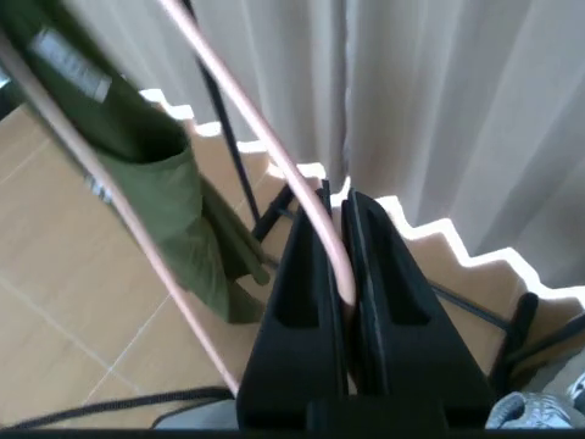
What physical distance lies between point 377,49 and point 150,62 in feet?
2.18

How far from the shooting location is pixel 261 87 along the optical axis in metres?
0.95

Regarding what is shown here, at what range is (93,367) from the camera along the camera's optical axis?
3.394 feet

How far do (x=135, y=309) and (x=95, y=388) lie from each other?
0.21m

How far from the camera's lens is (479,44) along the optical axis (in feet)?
2.00

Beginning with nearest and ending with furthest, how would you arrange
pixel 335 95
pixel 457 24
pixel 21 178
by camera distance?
pixel 457 24, pixel 335 95, pixel 21 178

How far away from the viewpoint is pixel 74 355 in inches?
41.48

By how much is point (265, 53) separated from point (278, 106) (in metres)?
0.16

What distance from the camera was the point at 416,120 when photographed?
2.685 feet

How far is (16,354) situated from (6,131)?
808 mm

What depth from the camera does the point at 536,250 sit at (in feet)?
3.10

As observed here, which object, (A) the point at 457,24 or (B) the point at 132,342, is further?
(B) the point at 132,342

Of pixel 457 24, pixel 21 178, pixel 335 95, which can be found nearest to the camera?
pixel 457 24

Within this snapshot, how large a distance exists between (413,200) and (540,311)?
0.41 meters

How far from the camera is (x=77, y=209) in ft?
4.10

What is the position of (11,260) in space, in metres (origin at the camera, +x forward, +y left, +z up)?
(1.203, 0.836, -0.122)

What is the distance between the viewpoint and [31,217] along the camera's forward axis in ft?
4.13

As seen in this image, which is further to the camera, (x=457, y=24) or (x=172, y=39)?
(x=172, y=39)

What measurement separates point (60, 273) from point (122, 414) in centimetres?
45.1

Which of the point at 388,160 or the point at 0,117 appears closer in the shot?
the point at 388,160

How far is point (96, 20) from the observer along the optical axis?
3.387 ft

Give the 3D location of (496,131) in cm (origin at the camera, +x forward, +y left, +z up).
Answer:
(74.5, -39.4, 17.0)

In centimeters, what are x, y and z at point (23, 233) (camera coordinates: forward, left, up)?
(123.9, 82.3, -4.3)
